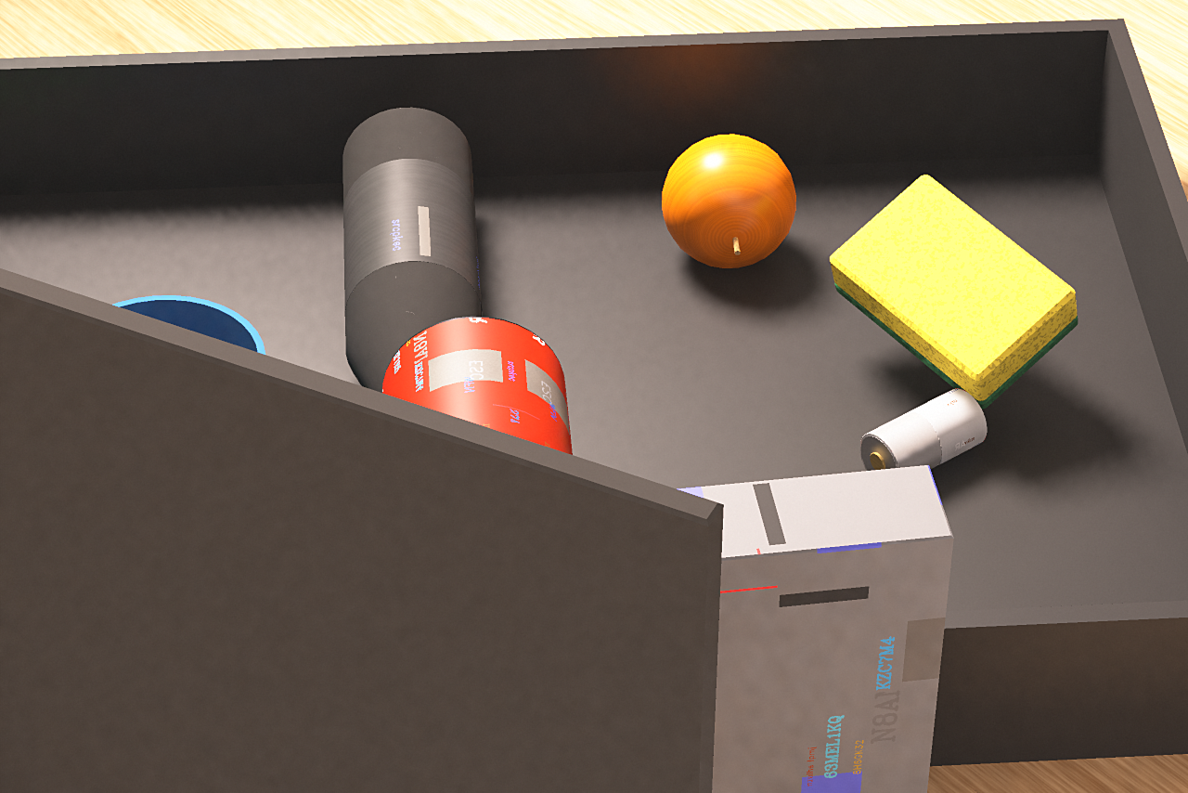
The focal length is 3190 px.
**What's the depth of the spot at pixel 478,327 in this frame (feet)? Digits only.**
4.1

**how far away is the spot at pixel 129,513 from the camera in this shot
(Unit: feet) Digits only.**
2.6

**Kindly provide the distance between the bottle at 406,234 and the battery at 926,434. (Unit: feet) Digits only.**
0.8

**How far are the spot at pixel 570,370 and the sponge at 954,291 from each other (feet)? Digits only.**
0.6

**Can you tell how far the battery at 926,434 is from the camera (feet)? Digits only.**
4.4

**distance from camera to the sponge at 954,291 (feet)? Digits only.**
4.5

